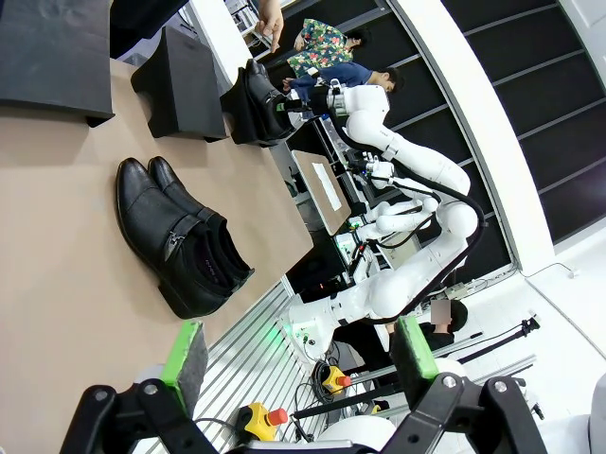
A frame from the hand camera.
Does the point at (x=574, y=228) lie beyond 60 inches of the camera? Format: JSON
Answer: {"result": true}
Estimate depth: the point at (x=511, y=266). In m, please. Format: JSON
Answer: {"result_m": 4.253}
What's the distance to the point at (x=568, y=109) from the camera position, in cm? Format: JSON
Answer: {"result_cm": 342.0}
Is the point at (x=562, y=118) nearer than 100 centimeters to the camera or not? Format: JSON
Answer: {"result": false}
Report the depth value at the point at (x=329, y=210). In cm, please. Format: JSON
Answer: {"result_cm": 228.1}
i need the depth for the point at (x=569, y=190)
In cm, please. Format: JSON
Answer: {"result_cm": 371.4}
